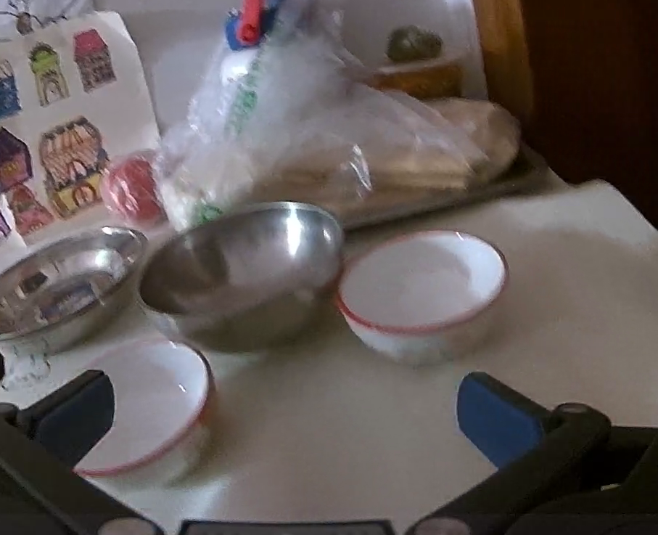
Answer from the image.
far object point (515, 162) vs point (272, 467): point (515, 162)
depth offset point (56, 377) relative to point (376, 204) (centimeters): -6.8
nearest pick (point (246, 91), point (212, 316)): point (212, 316)
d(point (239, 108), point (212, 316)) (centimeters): 18.2
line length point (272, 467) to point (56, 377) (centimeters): 18.9
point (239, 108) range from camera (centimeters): 37.8
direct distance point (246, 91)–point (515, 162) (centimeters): 22.0
